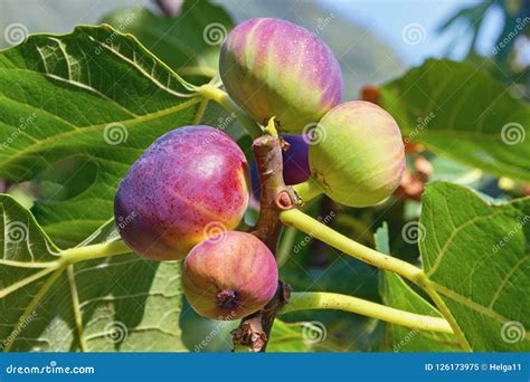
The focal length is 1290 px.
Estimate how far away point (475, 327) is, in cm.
50.5
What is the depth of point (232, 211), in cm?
43.8
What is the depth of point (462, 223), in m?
0.494
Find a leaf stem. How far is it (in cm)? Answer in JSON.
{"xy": [363, 309], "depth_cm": 47.9}
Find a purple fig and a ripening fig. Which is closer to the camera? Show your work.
Purple fig: pixel (295, 159), depth ≈ 47.5 cm
Ripening fig: pixel (182, 192), depth ≈ 43.0 cm
Compare the depths: 43.0 < 47.5
Answer: ripening fig
